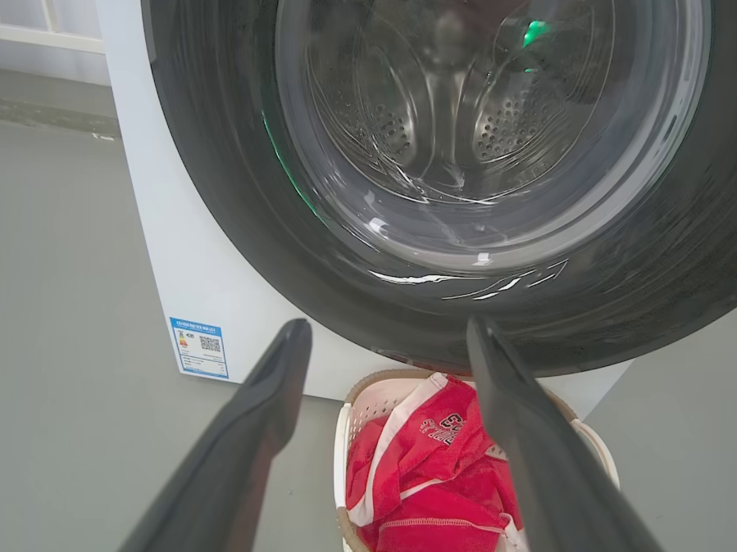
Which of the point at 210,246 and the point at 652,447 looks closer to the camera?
the point at 210,246

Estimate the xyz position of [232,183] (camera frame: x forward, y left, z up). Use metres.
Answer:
(0.353, 0.118, 0.080)

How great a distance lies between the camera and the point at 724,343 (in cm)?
81.5

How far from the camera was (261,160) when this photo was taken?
348mm

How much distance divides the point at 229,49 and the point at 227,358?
0.401m

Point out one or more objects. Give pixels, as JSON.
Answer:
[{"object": "steel drum", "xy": [439, 119]}]

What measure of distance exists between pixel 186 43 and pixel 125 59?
8.7 cm

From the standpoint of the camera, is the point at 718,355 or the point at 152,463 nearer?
the point at 152,463

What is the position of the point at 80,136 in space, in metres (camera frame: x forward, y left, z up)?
(1.130, 0.808, 0.393)

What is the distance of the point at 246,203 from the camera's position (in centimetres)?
36.3

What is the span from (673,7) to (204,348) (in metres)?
0.606

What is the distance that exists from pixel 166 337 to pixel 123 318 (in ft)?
0.304

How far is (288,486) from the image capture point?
516mm

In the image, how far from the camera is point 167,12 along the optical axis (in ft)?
0.914

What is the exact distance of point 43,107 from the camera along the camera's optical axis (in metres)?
1.053

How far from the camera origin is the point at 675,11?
0.260 m

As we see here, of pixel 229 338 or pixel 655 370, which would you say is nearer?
pixel 229 338

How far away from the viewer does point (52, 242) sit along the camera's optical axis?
0.819 meters
